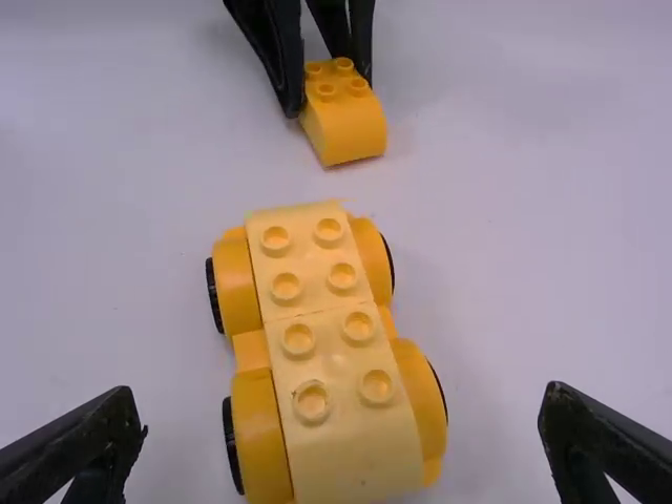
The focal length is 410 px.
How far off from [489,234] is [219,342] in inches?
4.83

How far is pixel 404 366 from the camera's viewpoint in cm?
11.0

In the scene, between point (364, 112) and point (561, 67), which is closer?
point (364, 112)

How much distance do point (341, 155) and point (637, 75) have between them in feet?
0.73

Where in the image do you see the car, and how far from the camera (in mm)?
(320, 357), 106 mm

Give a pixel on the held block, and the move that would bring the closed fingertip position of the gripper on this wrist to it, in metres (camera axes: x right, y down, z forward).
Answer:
(347, 122), offset (0.004, -0.096, 0.091)

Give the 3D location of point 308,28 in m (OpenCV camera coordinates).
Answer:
(-0.019, -0.145, 0.261)

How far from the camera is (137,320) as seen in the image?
147 millimetres

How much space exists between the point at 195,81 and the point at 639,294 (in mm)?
240

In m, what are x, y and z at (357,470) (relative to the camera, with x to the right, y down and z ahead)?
(0.005, 0.050, 0.097)

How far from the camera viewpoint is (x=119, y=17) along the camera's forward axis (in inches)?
9.89

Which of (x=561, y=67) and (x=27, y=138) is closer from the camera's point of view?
(x=27, y=138)

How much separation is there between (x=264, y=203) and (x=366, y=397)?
0.11 meters

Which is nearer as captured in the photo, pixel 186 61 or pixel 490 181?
pixel 490 181

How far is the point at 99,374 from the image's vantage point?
136 mm

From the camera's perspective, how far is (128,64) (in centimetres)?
22.6

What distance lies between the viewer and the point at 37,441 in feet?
0.22

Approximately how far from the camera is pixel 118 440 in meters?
0.09

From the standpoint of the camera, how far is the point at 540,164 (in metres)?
0.21
